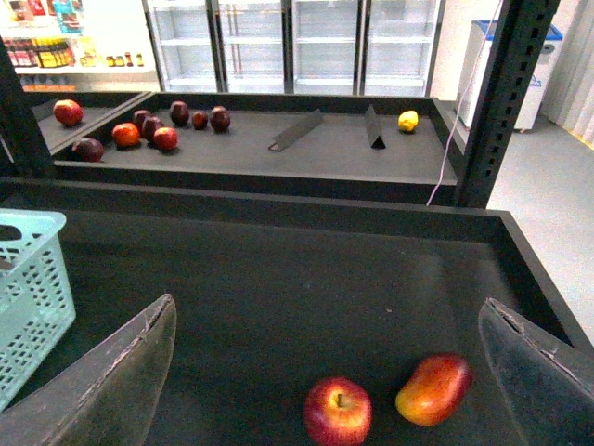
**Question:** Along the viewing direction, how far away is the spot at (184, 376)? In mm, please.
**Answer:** 523 mm

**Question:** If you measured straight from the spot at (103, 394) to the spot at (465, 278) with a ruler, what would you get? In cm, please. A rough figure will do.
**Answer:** 73 cm

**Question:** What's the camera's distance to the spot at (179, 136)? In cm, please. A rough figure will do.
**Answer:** 133 cm

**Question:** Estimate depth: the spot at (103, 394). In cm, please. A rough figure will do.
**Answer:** 7 cm

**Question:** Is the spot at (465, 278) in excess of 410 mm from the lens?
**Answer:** yep

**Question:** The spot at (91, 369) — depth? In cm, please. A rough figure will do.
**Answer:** 7 cm

